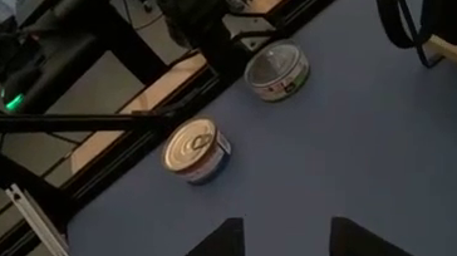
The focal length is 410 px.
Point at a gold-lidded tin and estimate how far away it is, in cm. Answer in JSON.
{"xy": [198, 146], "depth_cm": 51.9}
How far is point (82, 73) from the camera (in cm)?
106.0
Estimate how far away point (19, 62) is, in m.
1.15
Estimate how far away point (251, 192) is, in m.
0.48
